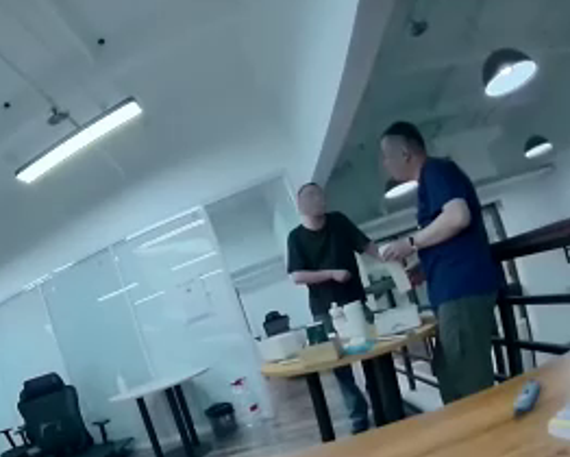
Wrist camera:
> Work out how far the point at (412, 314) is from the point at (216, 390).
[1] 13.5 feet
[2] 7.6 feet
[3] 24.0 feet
2
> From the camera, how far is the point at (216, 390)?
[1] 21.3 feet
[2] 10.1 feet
2
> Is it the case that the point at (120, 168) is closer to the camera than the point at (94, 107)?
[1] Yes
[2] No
2
